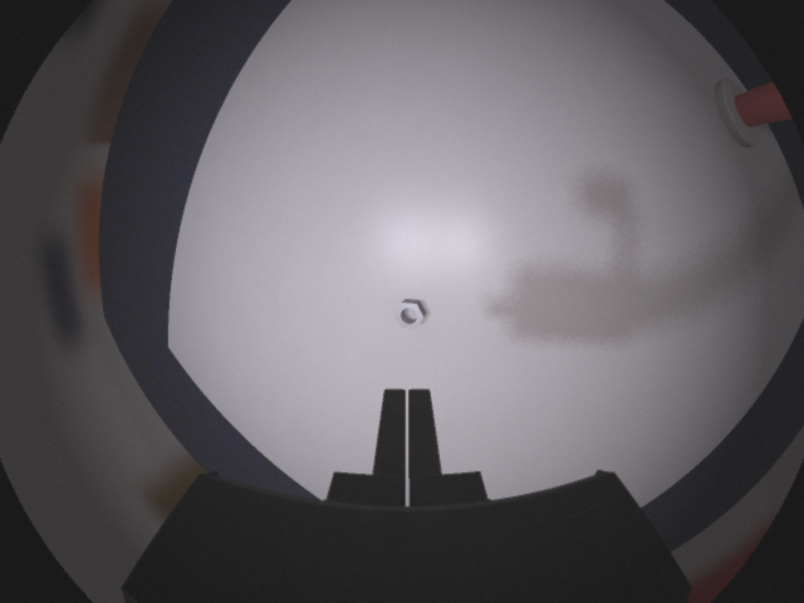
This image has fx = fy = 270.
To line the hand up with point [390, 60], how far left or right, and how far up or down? 17 mm left, then 270 mm up.
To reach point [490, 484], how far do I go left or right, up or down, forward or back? 124 mm right, then 255 mm down, then 130 mm forward.
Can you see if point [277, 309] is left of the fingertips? Yes.
